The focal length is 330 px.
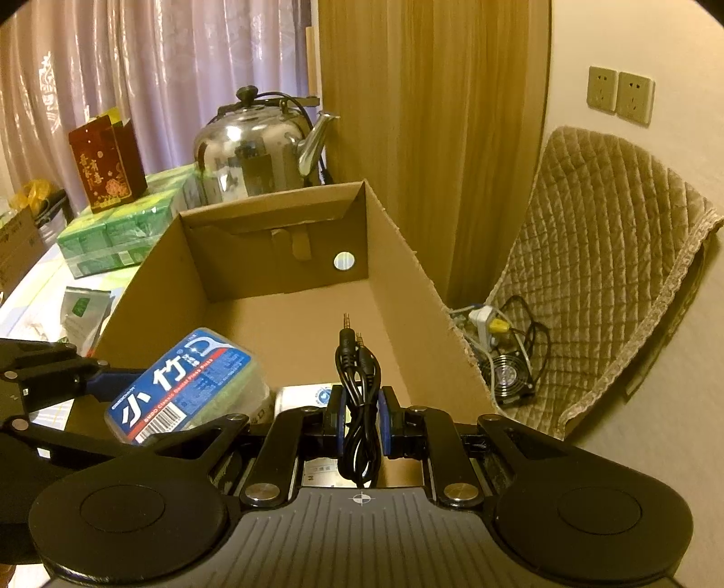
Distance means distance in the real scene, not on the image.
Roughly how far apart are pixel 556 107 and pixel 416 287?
68.4cm

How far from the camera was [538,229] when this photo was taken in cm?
63.2

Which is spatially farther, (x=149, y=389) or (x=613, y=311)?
(x=613, y=311)

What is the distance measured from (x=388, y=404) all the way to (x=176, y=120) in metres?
1.593

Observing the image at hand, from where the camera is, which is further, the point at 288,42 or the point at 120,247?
the point at 288,42

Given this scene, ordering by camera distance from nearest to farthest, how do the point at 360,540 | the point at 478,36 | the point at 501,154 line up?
the point at 360,540 < the point at 478,36 < the point at 501,154

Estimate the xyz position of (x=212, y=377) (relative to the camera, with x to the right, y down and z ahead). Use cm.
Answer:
(-7.2, 3.1, 15.4)

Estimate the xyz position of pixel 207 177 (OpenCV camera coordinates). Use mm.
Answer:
(-259, -233, 504)

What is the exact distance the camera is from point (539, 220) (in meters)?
0.624

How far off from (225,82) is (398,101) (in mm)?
1005

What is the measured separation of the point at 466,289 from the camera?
92.3 centimetres

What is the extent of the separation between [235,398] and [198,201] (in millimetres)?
543

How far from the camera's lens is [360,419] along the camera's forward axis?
0.398 feet

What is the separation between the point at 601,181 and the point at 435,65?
15.05 inches

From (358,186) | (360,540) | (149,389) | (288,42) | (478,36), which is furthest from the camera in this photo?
(288,42)

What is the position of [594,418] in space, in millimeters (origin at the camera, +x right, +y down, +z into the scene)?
(500, 223, 573)

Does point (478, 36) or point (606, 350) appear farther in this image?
point (478, 36)

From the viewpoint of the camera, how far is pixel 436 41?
1.611ft

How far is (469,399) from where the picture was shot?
0.514 ft

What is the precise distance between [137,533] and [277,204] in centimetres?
33.9

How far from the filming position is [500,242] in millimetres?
828

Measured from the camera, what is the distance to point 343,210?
14.04 inches

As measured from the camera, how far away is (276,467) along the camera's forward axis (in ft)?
0.211
